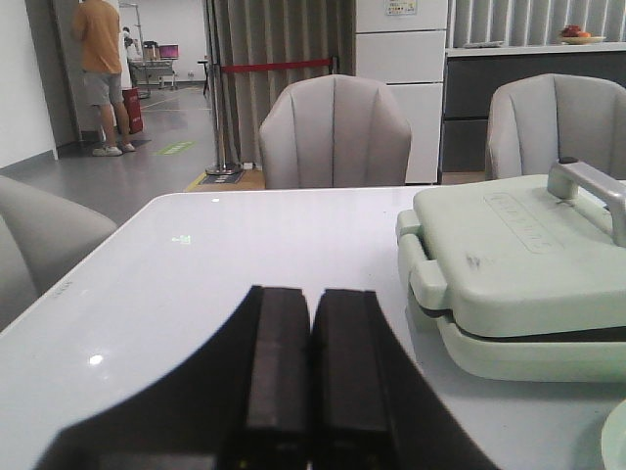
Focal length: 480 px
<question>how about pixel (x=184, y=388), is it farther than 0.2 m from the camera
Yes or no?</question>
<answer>no</answer>
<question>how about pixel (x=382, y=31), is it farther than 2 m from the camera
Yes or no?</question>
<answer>yes</answer>
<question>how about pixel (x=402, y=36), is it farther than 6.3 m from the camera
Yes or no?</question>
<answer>no</answer>
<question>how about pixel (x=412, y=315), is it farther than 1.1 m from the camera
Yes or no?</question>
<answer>no</answer>
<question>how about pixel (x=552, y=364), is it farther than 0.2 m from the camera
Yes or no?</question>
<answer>yes</answer>
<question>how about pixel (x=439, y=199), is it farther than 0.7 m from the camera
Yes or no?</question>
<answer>no</answer>
